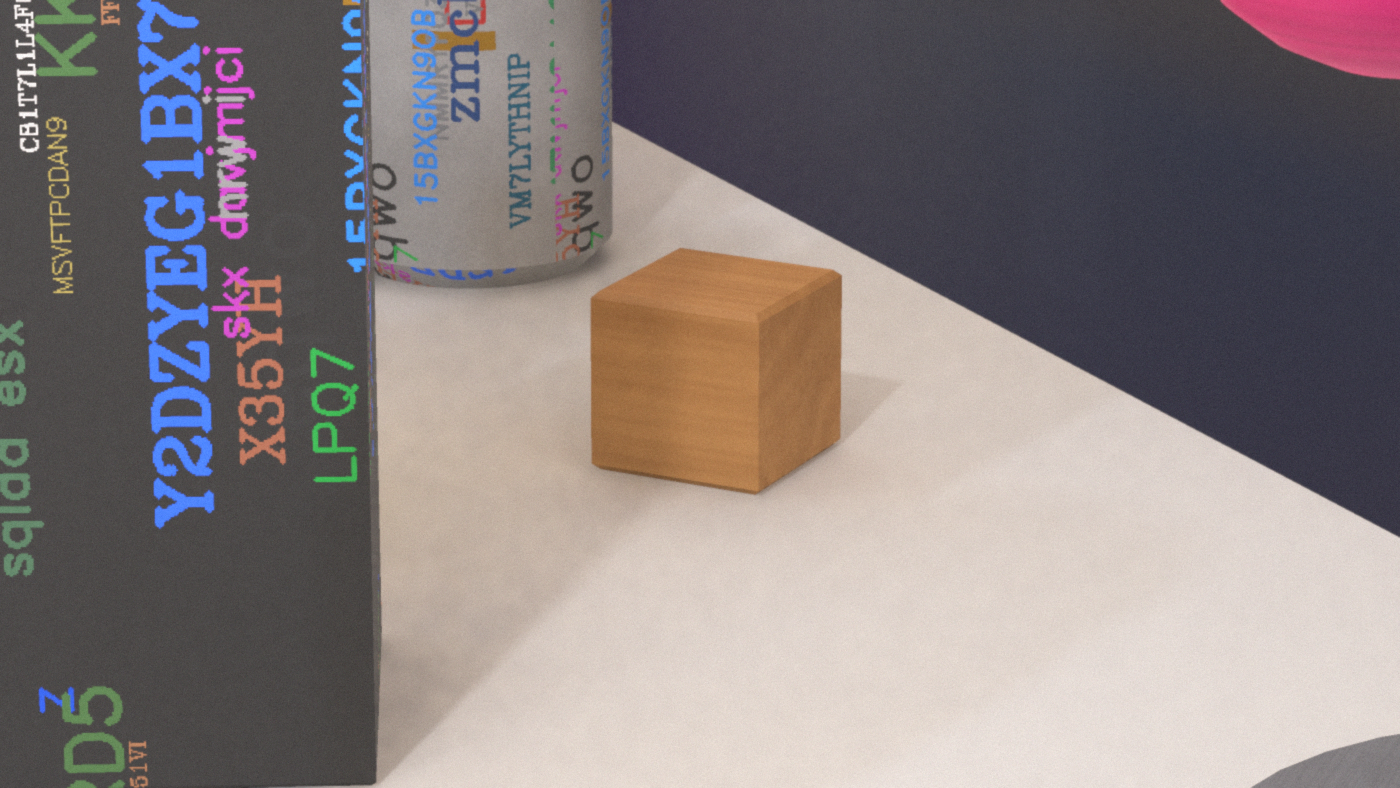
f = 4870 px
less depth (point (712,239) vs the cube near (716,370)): the cube near (716,370)
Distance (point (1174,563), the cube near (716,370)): 98 mm
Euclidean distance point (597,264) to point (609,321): 150 mm
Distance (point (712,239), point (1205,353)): 155 mm
